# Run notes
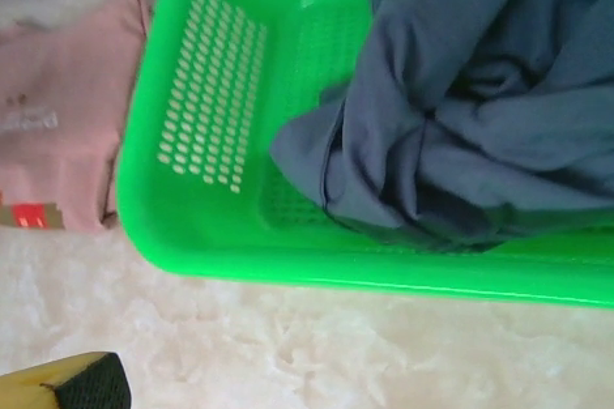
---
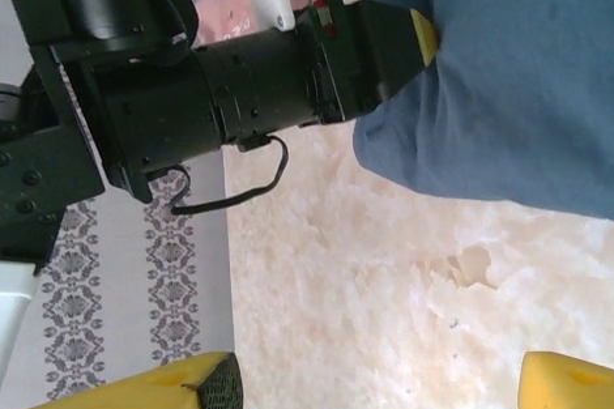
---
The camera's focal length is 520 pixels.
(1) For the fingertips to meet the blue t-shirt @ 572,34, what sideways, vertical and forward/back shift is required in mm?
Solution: To get to the blue t-shirt @ 572,34: 88 mm to the right, 33 mm up and 166 mm forward.
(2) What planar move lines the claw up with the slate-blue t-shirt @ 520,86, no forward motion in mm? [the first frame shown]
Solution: 74 mm to the right and 2 mm up should do it.
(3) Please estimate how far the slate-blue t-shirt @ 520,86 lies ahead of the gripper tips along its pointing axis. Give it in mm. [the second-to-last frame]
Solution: 191 mm ahead.
